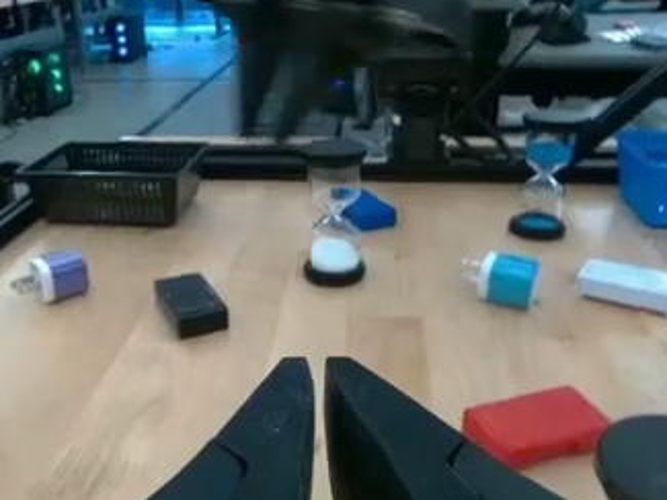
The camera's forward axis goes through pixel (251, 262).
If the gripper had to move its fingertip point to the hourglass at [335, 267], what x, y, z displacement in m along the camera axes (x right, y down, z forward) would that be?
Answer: 0.051, -0.016, 0.374
